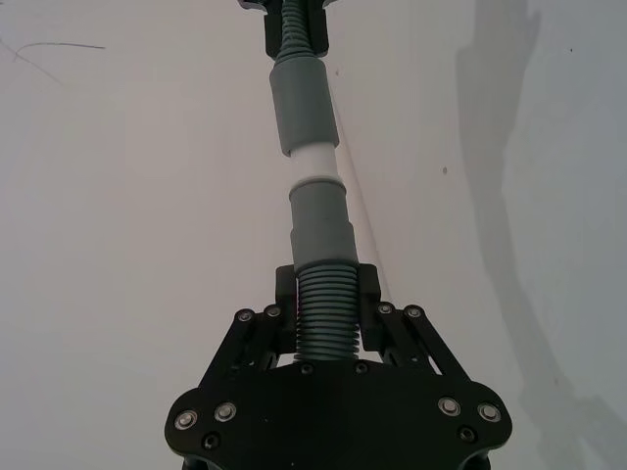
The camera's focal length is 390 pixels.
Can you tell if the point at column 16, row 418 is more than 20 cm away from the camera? Yes
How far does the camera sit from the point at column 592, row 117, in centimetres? Approx. 16.4 cm
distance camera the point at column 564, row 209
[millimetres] Approx. 175 mm
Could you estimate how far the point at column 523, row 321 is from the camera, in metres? Approx. 0.195 m
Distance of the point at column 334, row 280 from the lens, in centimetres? Approx. 15.7 cm
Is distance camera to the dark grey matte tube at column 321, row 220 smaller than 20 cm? Yes
